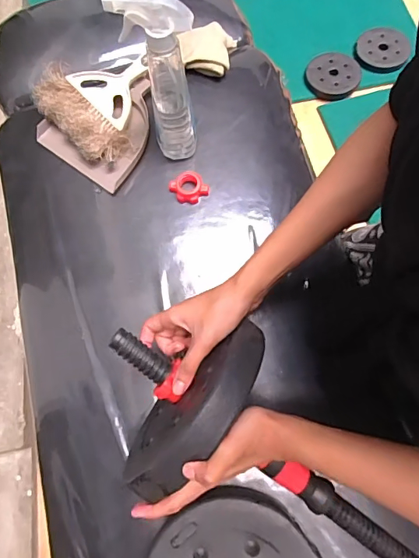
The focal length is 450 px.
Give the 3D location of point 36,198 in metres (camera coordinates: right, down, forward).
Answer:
(-0.243, -0.123, 0.619)

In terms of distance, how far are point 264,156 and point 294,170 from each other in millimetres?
48

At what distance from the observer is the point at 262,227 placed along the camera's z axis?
1.907 feet

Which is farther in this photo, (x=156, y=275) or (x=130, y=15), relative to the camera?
(x=156, y=275)

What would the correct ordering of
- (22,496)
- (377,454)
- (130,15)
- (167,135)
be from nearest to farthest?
1. (377,454)
2. (130,15)
3. (167,135)
4. (22,496)

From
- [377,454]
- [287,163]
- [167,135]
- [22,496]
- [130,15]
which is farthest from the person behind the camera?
[22,496]

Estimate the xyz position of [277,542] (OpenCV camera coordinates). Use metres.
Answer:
(0.065, 0.244, 0.486)

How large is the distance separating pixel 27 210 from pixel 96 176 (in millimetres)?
121

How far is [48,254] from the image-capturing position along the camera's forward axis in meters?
0.593

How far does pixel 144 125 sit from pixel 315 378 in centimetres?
39.4

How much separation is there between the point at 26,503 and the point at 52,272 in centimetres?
76.0

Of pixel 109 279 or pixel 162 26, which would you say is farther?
pixel 109 279

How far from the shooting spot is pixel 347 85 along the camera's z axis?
4.356ft

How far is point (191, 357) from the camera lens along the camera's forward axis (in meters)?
0.429

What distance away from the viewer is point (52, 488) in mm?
570

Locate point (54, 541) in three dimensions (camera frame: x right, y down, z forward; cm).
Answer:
(-17.6, 28.5, 56.1)

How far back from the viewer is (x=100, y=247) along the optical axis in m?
0.569

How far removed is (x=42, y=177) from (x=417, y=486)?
551mm

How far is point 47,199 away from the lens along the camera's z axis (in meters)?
0.607

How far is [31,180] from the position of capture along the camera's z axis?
0.625 m

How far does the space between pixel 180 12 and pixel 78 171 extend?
0.264 meters

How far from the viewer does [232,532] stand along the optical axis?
49.1cm
